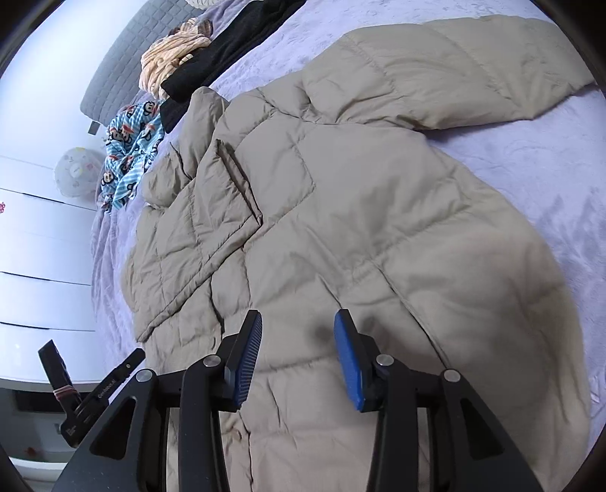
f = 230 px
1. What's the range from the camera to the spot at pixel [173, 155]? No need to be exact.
31 cm.
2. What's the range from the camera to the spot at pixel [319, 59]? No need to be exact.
18 cm.
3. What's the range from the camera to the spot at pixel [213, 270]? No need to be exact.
25 cm.
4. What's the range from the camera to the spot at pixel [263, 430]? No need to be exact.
16 cm.
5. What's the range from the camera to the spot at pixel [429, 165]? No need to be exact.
12 cm.
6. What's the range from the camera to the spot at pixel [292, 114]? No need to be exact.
20 cm.
